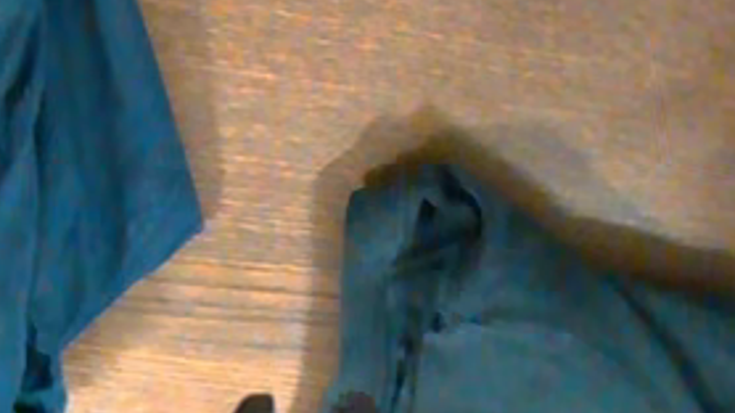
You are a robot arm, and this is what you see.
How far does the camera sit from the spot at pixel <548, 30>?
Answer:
It's roughly 27.9 cm from the lens.
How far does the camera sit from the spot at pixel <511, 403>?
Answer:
It's roughly 30.2 cm from the lens.
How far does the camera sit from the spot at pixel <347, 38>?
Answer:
It's roughly 27.3 cm from the lens.
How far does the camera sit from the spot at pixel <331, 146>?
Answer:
It's roughly 28.4 cm from the lens.
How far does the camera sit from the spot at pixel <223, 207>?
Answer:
It's roughly 28.6 cm from the lens.
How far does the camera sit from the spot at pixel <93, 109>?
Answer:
It's roughly 25.2 cm from the lens.
